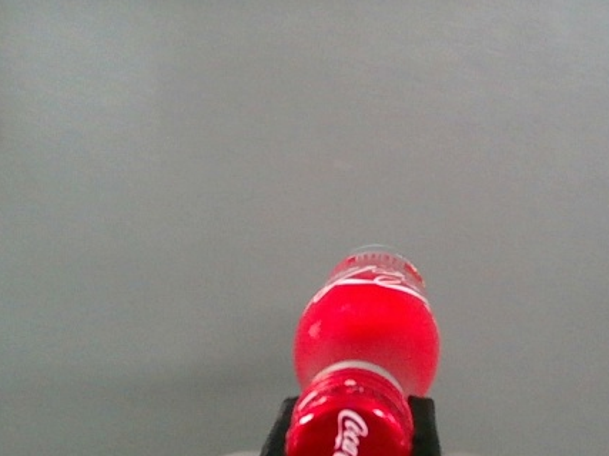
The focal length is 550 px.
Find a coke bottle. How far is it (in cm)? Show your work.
Position in the image: (368, 338)
Opposite edges: (293, 361), (425, 394)
Size in the image = √((425 - 293)² + (394 - 361)²) = 136 px
Physical size ≈ 4.3 cm
Depth = focal length × physical size / size in the image = 550 × 4.3 / 136 = 17.4 cm
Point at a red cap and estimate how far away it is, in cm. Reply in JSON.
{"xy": [352, 425], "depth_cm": 11.6}
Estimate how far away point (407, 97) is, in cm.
54.9
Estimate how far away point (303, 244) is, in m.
0.574
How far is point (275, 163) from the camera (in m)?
0.563
